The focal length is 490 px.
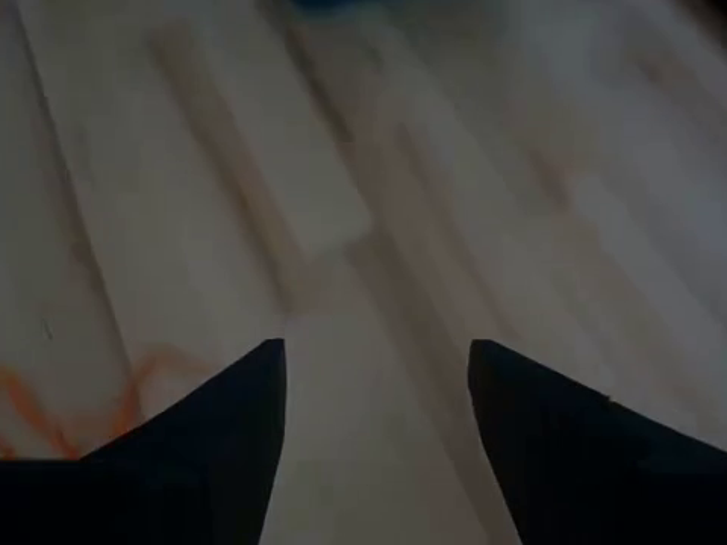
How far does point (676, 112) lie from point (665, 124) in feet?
0.037

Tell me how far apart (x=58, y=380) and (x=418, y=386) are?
16.2cm

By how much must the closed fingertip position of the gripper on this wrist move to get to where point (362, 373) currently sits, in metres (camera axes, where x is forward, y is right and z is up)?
(0.112, -0.005, -0.026)

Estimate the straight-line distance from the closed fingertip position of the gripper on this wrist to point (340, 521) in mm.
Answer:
123

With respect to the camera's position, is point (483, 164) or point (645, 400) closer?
point (645, 400)

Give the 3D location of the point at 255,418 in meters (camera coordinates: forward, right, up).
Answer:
(0.076, -0.017, -0.023)

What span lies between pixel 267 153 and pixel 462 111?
4.34 inches

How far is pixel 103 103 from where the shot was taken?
0.271 metres

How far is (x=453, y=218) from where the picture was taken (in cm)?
25.2

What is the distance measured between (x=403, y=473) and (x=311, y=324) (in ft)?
0.249

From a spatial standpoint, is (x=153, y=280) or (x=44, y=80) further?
(x=44, y=80)

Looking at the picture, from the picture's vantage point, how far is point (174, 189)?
0.252 meters

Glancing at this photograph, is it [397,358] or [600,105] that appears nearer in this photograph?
[397,358]

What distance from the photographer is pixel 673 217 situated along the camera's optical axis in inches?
10.09

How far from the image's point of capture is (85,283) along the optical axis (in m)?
0.231

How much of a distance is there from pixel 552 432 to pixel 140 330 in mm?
199

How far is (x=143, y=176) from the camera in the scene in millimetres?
254

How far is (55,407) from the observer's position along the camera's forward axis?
0.210m

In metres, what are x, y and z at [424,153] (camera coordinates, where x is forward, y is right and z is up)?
(0.266, 0.032, 0.063)

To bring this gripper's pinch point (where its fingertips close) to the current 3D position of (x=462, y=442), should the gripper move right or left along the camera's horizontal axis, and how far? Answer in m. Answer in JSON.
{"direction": "right", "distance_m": 0.038}

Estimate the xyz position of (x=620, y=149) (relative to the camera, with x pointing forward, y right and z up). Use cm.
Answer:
(27.1, 13.7, 6.6)

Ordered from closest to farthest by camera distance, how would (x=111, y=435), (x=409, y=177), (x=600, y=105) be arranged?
(x=111, y=435) < (x=409, y=177) < (x=600, y=105)

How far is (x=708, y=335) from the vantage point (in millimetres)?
234

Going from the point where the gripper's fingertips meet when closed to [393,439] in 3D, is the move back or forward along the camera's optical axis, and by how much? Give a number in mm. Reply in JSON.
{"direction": "forward", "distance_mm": 102}

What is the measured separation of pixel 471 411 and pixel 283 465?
0.084 metres

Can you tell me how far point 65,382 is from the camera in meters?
0.214

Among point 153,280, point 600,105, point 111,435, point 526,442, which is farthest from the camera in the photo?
point 600,105
